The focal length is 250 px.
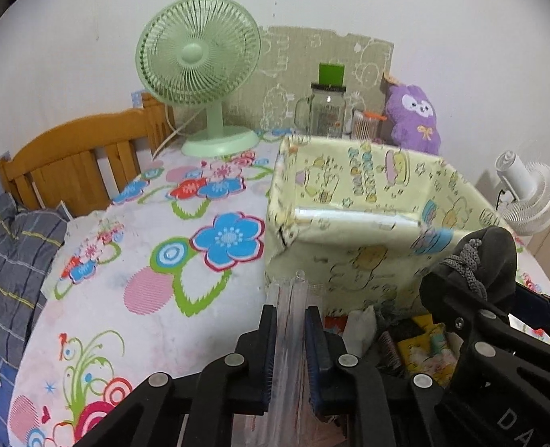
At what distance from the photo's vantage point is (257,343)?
0.269ft

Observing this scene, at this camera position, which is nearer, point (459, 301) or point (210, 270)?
point (459, 301)

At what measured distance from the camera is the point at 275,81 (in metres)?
0.54

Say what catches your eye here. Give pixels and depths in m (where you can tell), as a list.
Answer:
- clear plastic bag (287,345)
- yellow box (369,225): 0.127 m
- dark pouch (485,257): 0.089 m

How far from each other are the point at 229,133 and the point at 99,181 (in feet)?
1.63

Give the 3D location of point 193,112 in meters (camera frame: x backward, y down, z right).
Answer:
(-0.579, -0.294, -0.215)

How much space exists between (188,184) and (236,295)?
0.24 m

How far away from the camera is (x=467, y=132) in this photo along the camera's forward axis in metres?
0.57

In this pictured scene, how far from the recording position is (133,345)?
0.16 m

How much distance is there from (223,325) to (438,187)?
270 millimetres

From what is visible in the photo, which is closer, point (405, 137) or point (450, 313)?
point (450, 313)

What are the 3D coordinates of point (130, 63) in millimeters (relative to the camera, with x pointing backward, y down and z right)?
(-471, -437, -385)

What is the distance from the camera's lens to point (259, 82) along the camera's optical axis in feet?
1.78

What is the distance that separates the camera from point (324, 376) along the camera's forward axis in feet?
0.21

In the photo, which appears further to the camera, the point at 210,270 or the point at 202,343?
the point at 210,270

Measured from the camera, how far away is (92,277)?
0.22 meters

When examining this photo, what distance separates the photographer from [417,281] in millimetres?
153

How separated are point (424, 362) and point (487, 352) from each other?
4.69 inches
